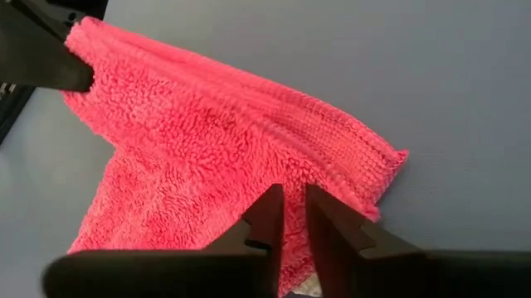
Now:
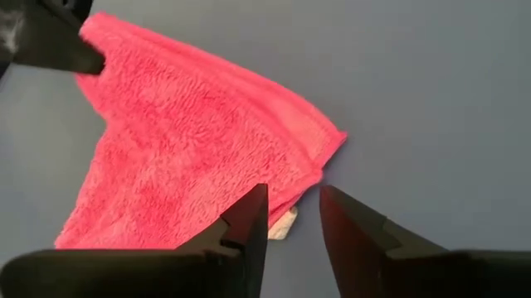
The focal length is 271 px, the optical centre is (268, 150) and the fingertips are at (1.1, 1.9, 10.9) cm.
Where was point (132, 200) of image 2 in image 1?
[137, 234]
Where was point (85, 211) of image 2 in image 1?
[87, 242]
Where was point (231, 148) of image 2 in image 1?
[251, 176]
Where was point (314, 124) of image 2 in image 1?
[359, 144]
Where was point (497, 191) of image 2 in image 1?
out of view
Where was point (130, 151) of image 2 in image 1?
[139, 174]
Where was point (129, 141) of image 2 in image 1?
[137, 165]
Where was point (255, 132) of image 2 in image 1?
[279, 155]
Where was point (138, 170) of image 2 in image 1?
[147, 196]
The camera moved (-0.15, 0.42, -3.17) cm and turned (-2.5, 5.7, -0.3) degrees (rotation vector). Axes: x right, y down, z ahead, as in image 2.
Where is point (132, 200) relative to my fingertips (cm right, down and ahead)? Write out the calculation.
In image 1: (137, 234)
Lens distortion: small
Without the rotation = (137, 234) rotated by (2.5, -5.7, 0.3) degrees = (103, 225)
Parallax in x = 103 - 132 = -29 px
Pixels from centre = 103 - 268 = -165 px
Depth = (focal length × move right - pixels from centre × move ahead) / parallax = (271 × (-0.15) - (-165) × (-3.17)) / (-29) = (-40.65 - 523.05) / (-29) = -563.7 / (-29) = 19.4 cm
Right of the camera = (x - centre x) × depth / focal length = (132 - 268) × 19.4 / 271 = -9.7 cm
Down from the camera = (y - centre y) × depth / focal length = (200 - 150) × 19.4 / 271 = 3.6 cm
Offset = (right, down, depth) - fingertips = (-9.7, 3.6, 19.4) - (1.1, 1.9, 10.9) = (-10.8, 1.7, 8.5) cm
Is that point where the fingertips would close? no
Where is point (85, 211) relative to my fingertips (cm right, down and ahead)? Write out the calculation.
In image 1: (87, 242)
Lens distortion: small
Without the rotation = (87, 242) rotated by (2.5, -5.7, 0.3) degrees = (48, 234)
Parallax in x = 48 - 85 = -37 px
Pixels from centre = 48 - 268 = -220 px
Depth = (focal length × move right - pixels from centre × move ahead) / parallax = (271 × (-0.15) - (-220) × (-3.17)) / (-37) = (-40.65 - 697.4) / (-37) = -738.05 / (-37) = 19.9 cm
Right of the camera ≈ -13.6 cm
Down from the camera ≈ 4.5 cm
Offset = (right, down, depth) - fingertips = (-13.6, 4.5, 19.9) - (1.1, 1.9, 10.9) = (-14.7, 2.6, 9.0) cm
Is that point where the fingertips would close? no
